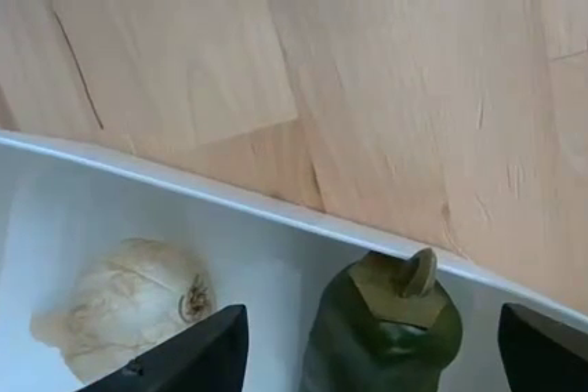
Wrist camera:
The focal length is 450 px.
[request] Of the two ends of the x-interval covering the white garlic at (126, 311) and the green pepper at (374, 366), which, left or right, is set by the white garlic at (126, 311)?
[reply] left
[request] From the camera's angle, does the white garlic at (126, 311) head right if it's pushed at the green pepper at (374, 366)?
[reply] yes
